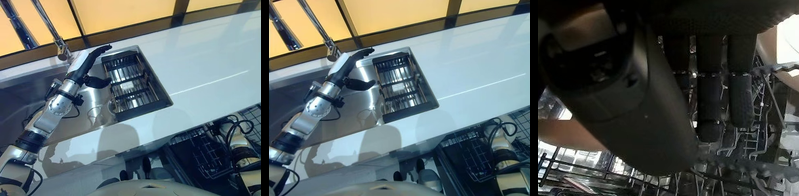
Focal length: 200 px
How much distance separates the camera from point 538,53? 0.060 m
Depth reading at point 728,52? 0.115 m
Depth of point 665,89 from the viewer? 0.064 m
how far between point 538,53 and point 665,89 0.036 m
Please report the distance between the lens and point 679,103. 0.073 m
